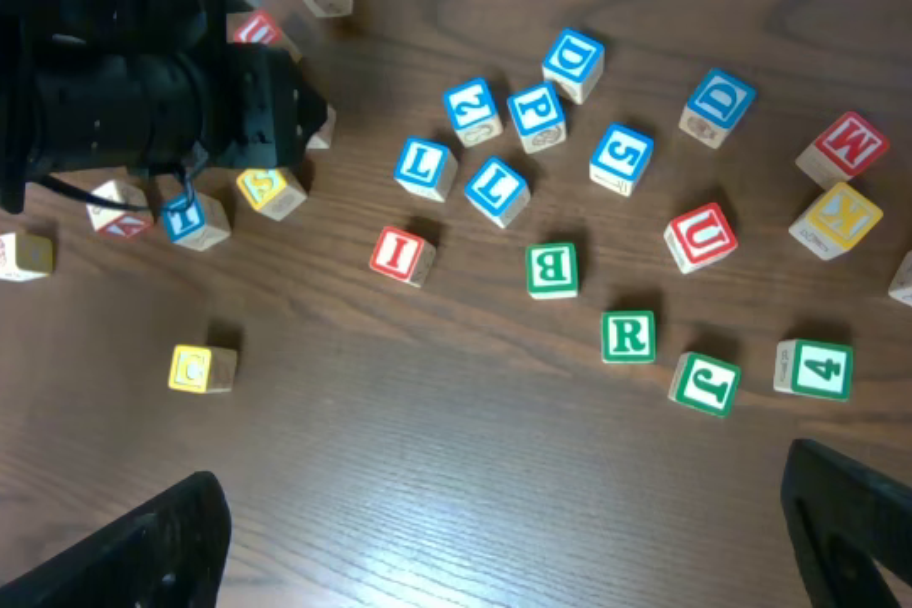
Where would you grab the yellow-topped cube seen at (205, 363), its right or left side, to pull it in toward the middle of the image?
Answer: right
If the goal is to get the yellow-topped cube seen at (205, 363) farther from the photo's vertical midline, should I tap its left or right side?
Answer: right
